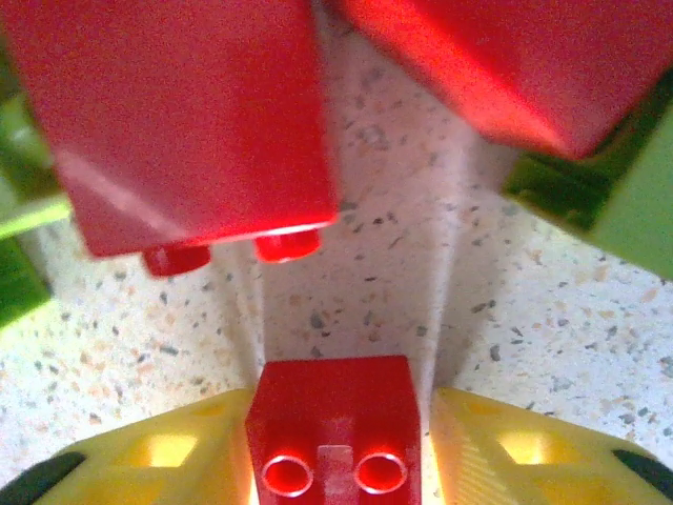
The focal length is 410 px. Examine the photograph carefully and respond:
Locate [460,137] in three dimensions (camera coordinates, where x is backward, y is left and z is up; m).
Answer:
(-0.075, -0.022, 0.022)

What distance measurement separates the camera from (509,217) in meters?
0.079

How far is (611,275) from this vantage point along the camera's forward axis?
0.082 m

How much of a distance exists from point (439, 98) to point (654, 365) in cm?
7.4

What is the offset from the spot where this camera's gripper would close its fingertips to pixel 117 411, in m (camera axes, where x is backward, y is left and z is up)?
(-0.004, 0.054, -0.002)

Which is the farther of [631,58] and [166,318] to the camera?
[166,318]

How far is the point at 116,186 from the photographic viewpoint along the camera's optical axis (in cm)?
4.8

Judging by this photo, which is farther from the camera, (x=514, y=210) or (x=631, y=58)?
(x=514, y=210)

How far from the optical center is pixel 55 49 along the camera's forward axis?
0.142 ft

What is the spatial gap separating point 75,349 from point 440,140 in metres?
0.090

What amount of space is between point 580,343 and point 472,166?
46 mm

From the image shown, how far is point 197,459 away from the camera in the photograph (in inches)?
2.44

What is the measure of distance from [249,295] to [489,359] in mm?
53

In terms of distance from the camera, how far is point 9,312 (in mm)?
79

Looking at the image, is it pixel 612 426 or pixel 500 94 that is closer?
pixel 500 94

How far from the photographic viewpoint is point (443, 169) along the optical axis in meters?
0.077

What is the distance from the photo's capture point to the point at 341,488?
76 mm

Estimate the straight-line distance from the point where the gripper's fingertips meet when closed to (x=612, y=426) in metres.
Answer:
0.062

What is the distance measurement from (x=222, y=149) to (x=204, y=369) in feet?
0.205

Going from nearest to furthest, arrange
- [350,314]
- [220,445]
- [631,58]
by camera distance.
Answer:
[631,58], [220,445], [350,314]

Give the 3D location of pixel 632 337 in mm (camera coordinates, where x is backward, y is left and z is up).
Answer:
(-86, -62, -17)

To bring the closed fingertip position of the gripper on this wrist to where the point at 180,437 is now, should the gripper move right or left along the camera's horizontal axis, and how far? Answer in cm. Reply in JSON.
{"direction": "left", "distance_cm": 2.9}

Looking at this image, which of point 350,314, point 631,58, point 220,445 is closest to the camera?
point 631,58

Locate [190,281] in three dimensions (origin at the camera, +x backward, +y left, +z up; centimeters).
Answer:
(-8.6, 3.1, -0.5)

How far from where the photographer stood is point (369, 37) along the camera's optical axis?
0.214 feet
